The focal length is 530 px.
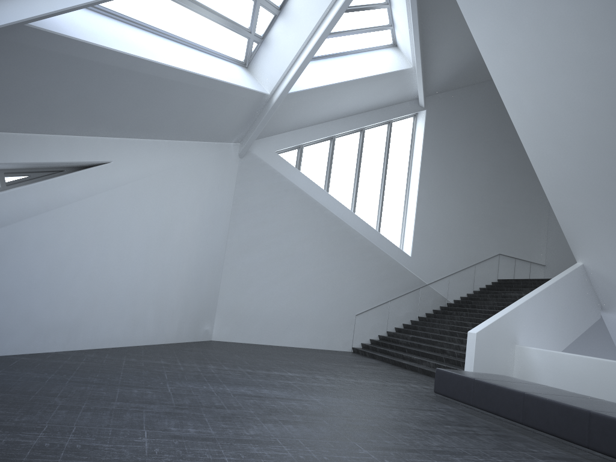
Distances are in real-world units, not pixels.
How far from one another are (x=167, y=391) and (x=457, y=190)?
17.2m

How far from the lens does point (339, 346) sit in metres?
18.2

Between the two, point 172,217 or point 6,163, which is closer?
point 6,163

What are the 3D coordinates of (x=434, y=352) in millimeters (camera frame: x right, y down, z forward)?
(3687, 3546, 15605)

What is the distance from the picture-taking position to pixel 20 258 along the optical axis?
8345 mm

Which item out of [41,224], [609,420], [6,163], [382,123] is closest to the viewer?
[609,420]

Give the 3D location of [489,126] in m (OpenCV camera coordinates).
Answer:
(7.87, -4.55, 23.14)

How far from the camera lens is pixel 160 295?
12.6 meters

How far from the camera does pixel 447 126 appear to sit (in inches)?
854

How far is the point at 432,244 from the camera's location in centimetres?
2089

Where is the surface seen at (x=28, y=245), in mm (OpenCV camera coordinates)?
(-4447, 225, 8489)

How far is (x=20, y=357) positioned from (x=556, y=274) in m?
22.4

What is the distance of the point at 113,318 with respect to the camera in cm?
1088

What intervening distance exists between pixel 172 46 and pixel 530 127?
8771 millimetres

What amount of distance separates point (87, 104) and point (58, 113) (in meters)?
0.55

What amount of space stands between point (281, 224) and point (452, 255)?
8.05m

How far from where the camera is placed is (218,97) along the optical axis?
1259 centimetres

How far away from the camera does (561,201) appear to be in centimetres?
1463

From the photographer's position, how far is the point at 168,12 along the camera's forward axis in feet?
34.5

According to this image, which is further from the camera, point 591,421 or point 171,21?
point 171,21

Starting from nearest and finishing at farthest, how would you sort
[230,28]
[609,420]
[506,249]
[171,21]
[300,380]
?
[609,420] < [300,380] < [171,21] < [230,28] < [506,249]

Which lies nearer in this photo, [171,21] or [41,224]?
[41,224]

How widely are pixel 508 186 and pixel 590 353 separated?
7.67 metres
